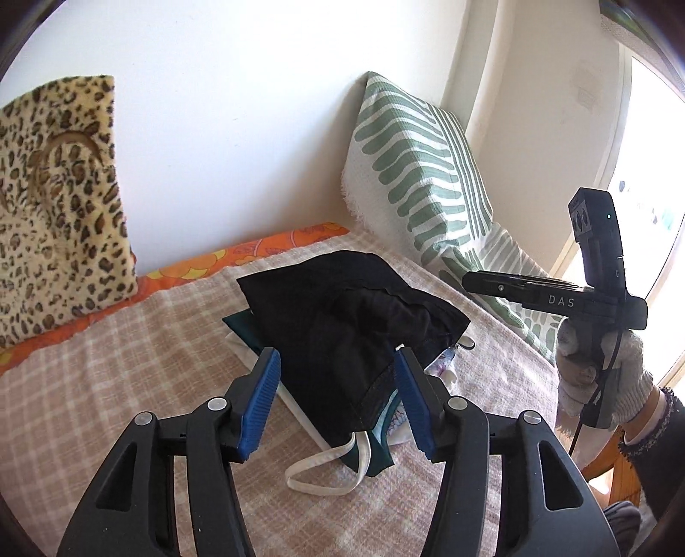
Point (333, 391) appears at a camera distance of 22.2 cm.
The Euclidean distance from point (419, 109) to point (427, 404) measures 80.6 cm.
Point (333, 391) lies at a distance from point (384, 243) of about 43.1 cm.
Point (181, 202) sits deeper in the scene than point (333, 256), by 5.8 cm.
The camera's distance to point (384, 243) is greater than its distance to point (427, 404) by 51.8 cm.
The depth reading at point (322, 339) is 26.5 cm.
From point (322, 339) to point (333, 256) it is 13.2 cm.
